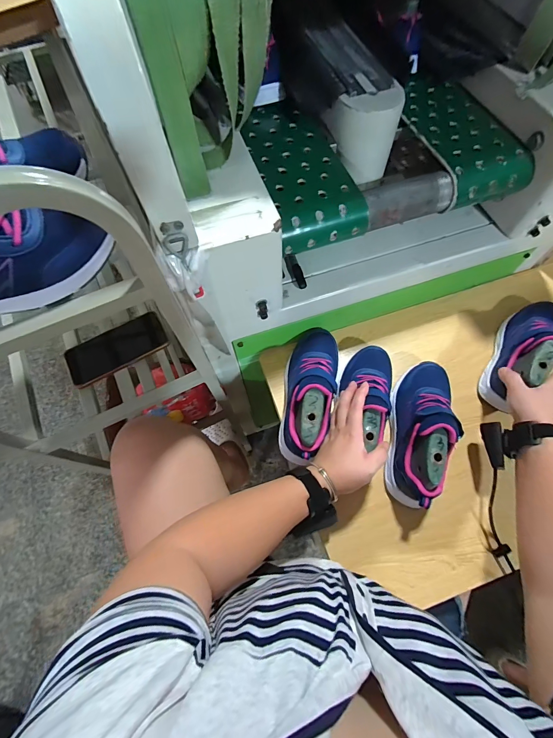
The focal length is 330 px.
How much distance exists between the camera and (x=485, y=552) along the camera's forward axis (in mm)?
501

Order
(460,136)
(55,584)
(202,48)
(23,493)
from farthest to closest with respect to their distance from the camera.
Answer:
(23,493) → (55,584) → (460,136) → (202,48)

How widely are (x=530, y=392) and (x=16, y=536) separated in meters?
1.680

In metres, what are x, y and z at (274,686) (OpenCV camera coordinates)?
(-0.001, 0.192, 0.197)

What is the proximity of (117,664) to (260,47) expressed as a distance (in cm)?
55.5

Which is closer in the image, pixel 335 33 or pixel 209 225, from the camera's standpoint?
pixel 209 225

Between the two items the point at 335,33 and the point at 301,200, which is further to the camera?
the point at 335,33

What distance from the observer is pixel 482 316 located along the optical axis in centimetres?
66.3

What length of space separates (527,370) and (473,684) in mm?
462

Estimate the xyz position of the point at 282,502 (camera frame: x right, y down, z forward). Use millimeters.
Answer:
(8, 170, 416)

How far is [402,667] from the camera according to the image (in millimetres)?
220

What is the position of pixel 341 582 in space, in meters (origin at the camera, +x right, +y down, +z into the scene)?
(0.059, 0.194, 0.296)

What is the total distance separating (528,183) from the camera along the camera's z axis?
50.9 cm

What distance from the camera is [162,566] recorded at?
31.0cm

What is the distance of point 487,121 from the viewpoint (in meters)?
0.522

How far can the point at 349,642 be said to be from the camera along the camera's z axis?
23.1cm

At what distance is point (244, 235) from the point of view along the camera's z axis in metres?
0.373

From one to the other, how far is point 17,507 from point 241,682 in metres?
1.507

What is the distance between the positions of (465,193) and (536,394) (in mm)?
322

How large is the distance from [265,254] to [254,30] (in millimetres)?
220

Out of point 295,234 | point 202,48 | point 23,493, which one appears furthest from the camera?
point 23,493

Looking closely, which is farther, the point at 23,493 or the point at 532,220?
the point at 23,493

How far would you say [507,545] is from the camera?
1.616 ft
